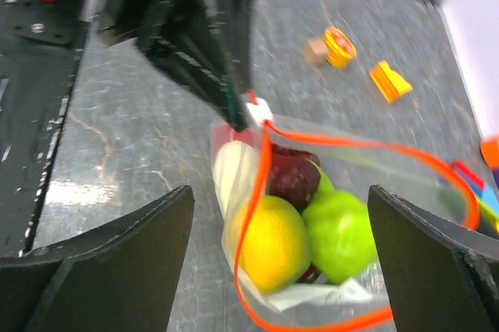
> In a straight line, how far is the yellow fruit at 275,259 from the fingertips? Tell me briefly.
3.7 inches away.
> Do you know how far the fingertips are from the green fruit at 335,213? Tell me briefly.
5.0 inches, roughly.
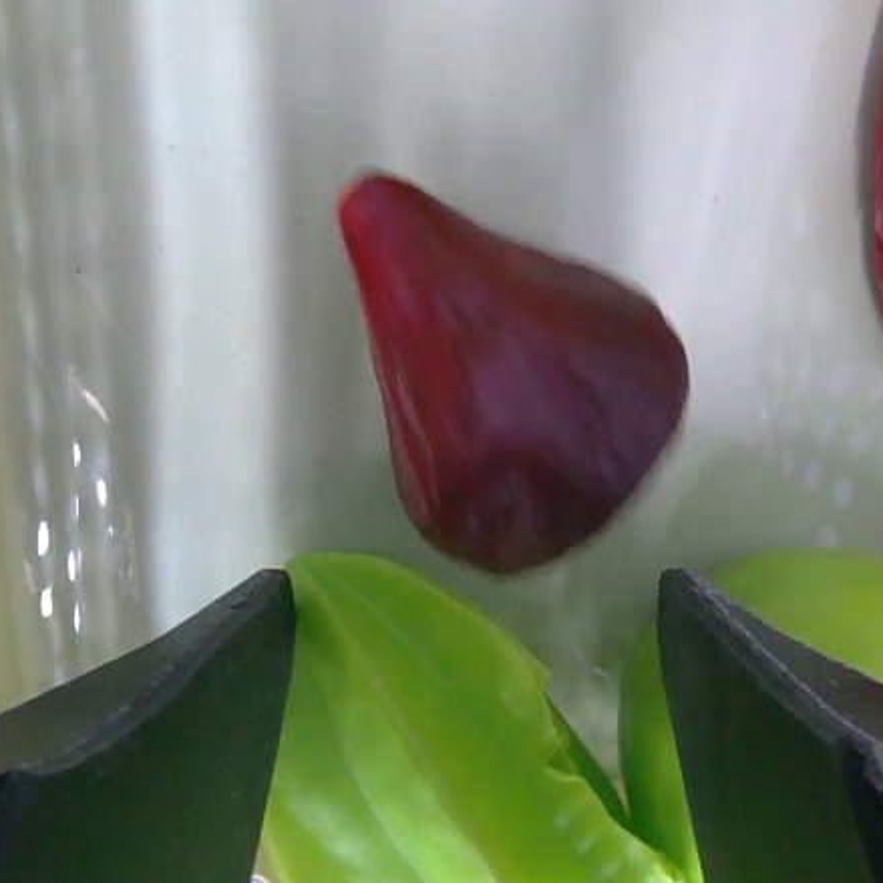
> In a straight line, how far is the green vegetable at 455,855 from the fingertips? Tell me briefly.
1.8 inches away.
